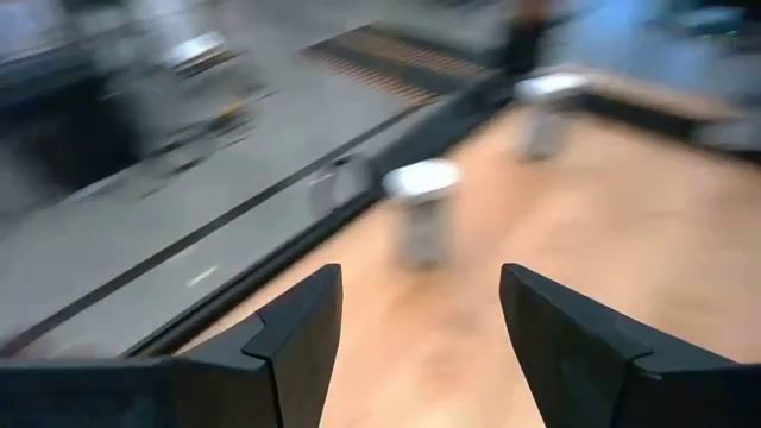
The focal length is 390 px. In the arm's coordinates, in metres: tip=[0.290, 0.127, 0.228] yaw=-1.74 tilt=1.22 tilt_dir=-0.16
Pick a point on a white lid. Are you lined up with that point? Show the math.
White lid: at (421, 180)
Going straight down, the gripper lands: below the picture
Gap right in the picture ~ 0.022 m
Gap up in the picture ~ 0.224 m
Picture right, in the arm's axes = (cos(yaw), sin(yaw)) = (cos(-1.74), sin(-1.74)) = (-0.168, -0.986)
Picture up, in the arm's axes = (-sin(yaw), cos(yaw)) = (0.986, -0.168)
Move = gap right * picture right + gap up * picture up = 0.022 * (-0.168, -0.986) + 0.224 * (0.986, -0.168) = (0.217, -0.059) m
Goal = tip + move = (0.290, 0.127) + (0.217, -0.059) = (0.507, 0.068) m
Length of the move = sqrt(0.217**2 + (-0.059)**2) = 0.225 m
Lined up (within 0.02 m)? 0.225 >= 0.02, so no
